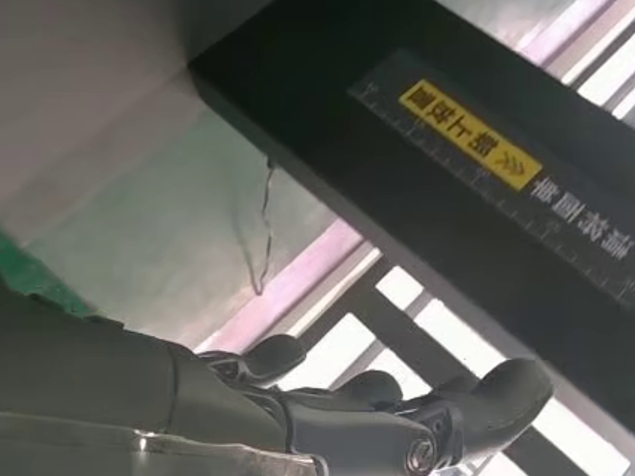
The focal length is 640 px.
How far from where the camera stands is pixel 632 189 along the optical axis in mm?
302

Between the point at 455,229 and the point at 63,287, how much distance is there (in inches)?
11.46

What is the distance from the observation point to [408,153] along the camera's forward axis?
1.079ft

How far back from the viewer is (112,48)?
0.330 m

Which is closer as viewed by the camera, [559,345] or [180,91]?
[559,345]

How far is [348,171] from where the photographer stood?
1.080 feet

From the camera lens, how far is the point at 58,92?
0.327m

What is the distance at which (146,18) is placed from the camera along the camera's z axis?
0.332 metres

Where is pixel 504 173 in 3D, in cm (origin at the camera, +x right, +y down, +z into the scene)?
(9.5, -3.3, 31.6)

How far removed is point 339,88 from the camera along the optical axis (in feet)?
1.158

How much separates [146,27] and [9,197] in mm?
115

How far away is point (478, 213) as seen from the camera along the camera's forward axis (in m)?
0.308

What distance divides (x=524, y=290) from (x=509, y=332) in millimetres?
21

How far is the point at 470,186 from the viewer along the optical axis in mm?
315

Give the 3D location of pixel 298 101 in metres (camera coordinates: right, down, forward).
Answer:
(-0.010, -0.075, 0.353)

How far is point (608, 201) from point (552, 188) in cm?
2.8

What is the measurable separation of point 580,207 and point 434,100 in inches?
3.81

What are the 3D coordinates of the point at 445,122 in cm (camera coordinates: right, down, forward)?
(6.9, -6.1, 33.4)

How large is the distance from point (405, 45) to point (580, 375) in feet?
0.669
